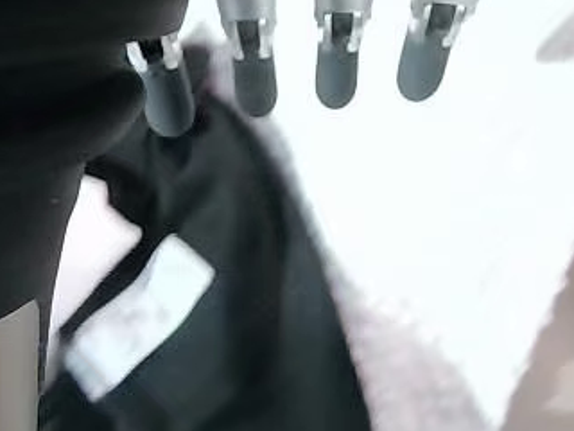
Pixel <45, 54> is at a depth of 5.6 cm.
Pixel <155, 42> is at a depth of 13.7 cm.
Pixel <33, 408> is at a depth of 8.5 cm.
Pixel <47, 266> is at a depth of 7.5 cm.
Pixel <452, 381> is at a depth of 22.3 cm.
